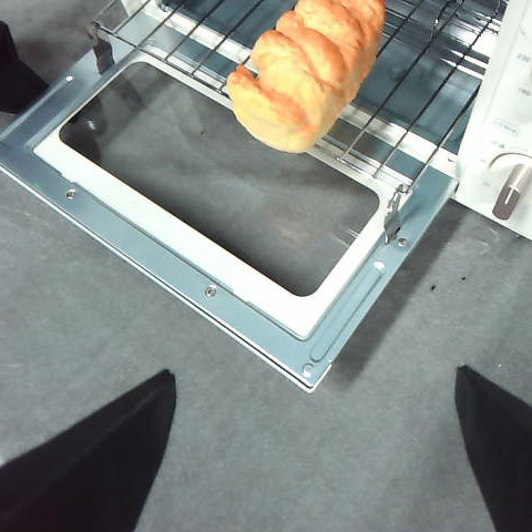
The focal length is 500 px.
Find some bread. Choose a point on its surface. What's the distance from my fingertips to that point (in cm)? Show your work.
Where the fingertips would meet: at (318, 384), depth ≈ 12.3 cm
Bread: at (314, 61), depth ≈ 26.3 cm
Forward = object depth - fingertip depth = 26.3 - 12.3 = 14.0 cm
Right of the fingertips ≈ -0.1 cm
Down from the fingertips ≈ -13.6 cm
Total distance = √(forward² + right² + down²) = √(14.0² + (-0.1)² + (-13.6)²) = 19.5 cm
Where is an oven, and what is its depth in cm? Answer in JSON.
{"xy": [497, 105], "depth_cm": 24.6}
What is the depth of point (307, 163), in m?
0.380
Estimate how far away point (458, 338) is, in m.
0.322
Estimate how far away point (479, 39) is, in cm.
38.0
